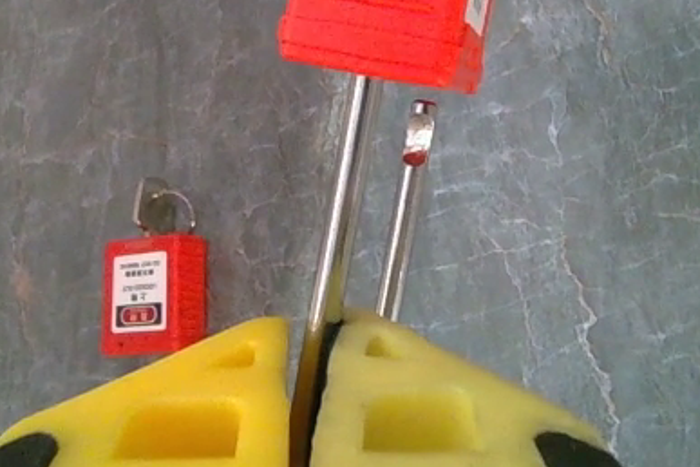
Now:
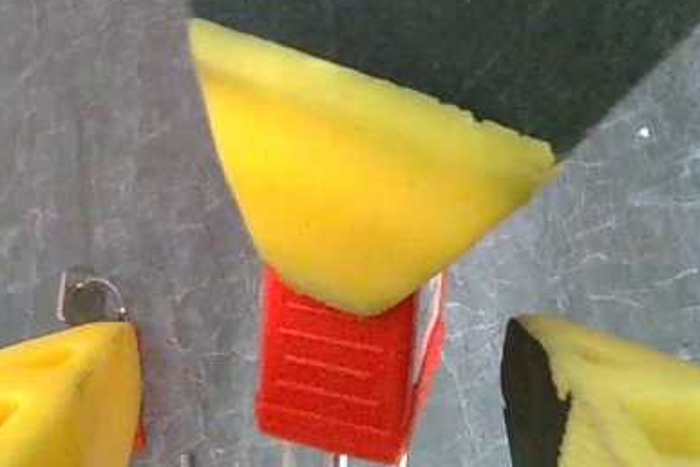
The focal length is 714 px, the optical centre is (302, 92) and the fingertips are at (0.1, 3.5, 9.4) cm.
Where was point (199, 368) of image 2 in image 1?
[265, 278]
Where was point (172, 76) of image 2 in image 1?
[253, 8]
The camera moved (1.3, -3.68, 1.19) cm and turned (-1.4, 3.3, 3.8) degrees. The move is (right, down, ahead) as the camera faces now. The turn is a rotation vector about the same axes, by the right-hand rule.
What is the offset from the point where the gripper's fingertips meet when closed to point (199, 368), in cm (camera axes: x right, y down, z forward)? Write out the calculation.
Same point in image 1: (265, 278)
Lens distortion: small
With the camera's turn undone = (265, 278) rotated by (1.4, -3.3, -3.8) degrees = (236, 264)
Shift in y = 264 - 368 = -104 px
Pixels from centre = 264 - 92 = 172 px
Depth = (focal length * move down - pixels from centre * move ahead) / shift = (714 * (-3.68) - 172 * 1.19) / (-104) = (-2627.52 - 204.68) / (-104) = -2832.2 / (-104) = 27.2 cm
Right of the camera = (x - centre x) * depth / focal length = (199 - 302) * 27.2 / 714 = -3.9 cm
Down from the camera = (y - centre y) * depth / focal length = (368 - 92) * 27.2 / 714 = 10.5 cm
From the fingertips = (right, down, depth) - fingertips = (-3.9, 10.5, 27.2) - (0.1, 3.5, 9.4) = (-4.0, 7.0, 17.8) cm
Would the fingertips close on that exact spot? no
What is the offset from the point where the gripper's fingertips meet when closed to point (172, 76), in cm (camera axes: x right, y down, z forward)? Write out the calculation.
Same point in image 1: (253, 8)
Lens distortion: small
With the camera's turn undone = (253, 8) rotated by (1.4, -3.3, -3.8) degrees = (205, -5)
Shift in y = -5 - 76 = -81 px
Pixels from centre = -5 - 92 = -97 px
Depth = (focal length * move down - pixels from centre * move ahead) / shift = (714 * (-3.68) - (-97) * 1.19) / (-81) = (-2627.52 - (-115.43)) / (-81) = -2512.09 / (-81) = 31.0 cm
Right of the camera = (x - centre x) * depth / focal length = (172 - 302) * 31.0 / 714 = -5.6 cm
Down from the camera = (y - centre y) * depth / focal length = (76 - 92) * 31.0 / 714 = -0.7 cm
From the fingertips = (right, down, depth) - fingertips = (-5.6, -0.7, 31.0) - (0.1, 3.5, 9.4) = (-5.7, -4.2, 21.6) cm
Would the fingertips close on that exact spot? no
